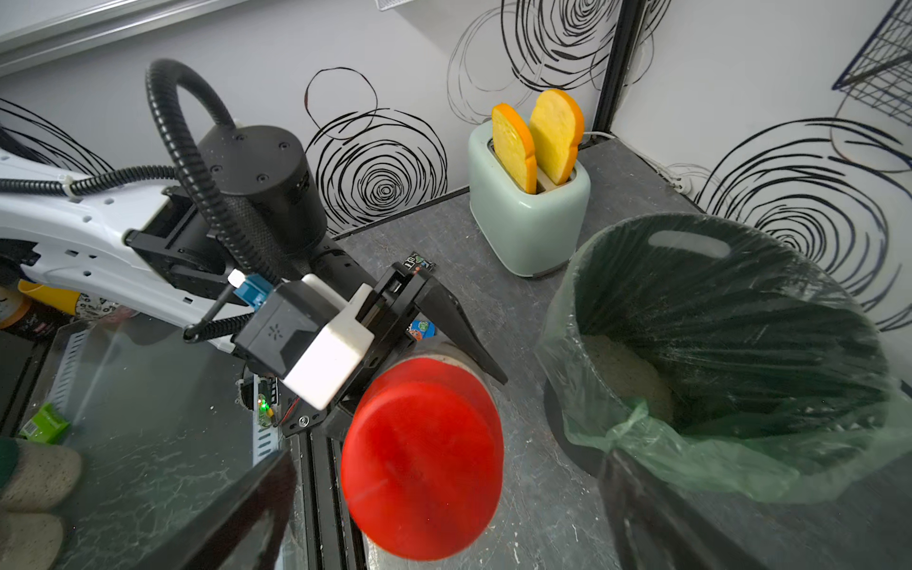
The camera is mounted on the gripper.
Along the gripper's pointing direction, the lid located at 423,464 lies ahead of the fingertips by 0.005 metres.
